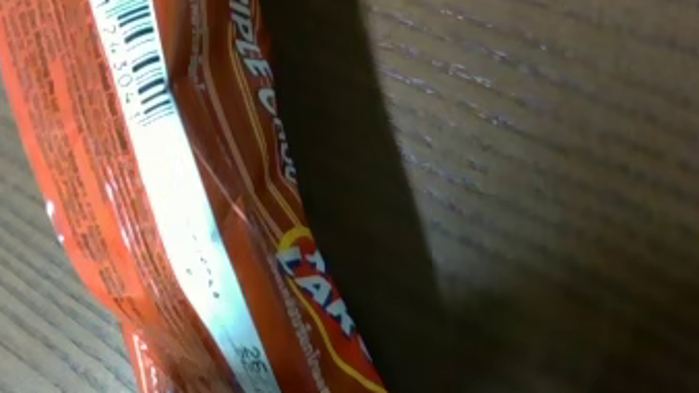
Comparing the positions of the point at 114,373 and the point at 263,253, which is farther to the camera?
the point at 114,373

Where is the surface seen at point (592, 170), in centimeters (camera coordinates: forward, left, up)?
(10.0, -3.5, 0.4)

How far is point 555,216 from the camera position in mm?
101

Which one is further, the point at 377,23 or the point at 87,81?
the point at 377,23

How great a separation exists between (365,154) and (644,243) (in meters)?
0.04

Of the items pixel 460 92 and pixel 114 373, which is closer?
pixel 460 92

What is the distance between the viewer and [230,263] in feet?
0.29

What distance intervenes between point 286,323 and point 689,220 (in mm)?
57

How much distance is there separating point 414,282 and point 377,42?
39mm

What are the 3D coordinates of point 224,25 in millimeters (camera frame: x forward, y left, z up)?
(95, 18, 24)

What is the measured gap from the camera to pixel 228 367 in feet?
0.30

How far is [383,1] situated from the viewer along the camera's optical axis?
11.1cm

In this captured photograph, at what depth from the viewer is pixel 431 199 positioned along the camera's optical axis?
0.353 ft

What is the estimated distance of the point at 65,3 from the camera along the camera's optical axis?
0.299 ft

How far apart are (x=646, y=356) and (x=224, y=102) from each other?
0.227 feet

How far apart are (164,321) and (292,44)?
5.2cm

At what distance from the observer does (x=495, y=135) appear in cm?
10.5

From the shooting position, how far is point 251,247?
0.09 meters

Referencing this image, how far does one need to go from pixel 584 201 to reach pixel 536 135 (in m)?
0.01

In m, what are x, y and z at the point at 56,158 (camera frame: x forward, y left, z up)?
(0.094, 0.042, 0.006)

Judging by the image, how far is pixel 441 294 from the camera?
10.7cm
